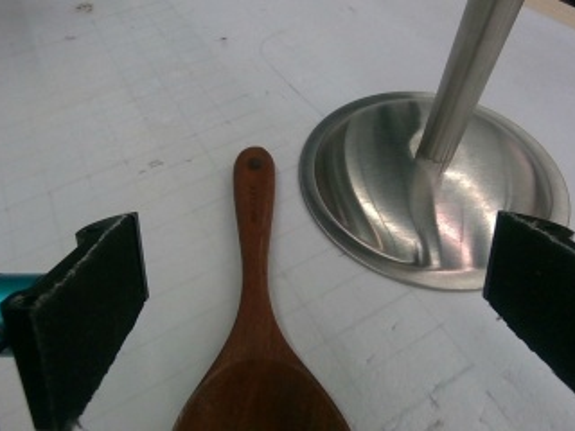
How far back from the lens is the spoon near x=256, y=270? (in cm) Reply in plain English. Measured from the camera, the spoon near x=256, y=270 is 17.7cm away.
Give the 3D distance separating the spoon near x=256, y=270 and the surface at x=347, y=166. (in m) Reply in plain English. distance from the spoon near x=256, y=270 to the surface at x=347, y=166 is roughly 0.087m
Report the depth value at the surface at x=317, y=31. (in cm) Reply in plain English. From the lens, the surface at x=317, y=31 is about 32.5cm away.
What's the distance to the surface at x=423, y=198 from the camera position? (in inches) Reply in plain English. The range from the camera to the surface at x=423, y=198 is 8.2in.
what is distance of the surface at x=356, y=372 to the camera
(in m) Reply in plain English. From the viewpoint of this photo, the surface at x=356, y=372 is 0.162m away.
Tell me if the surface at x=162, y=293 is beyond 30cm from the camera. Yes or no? no
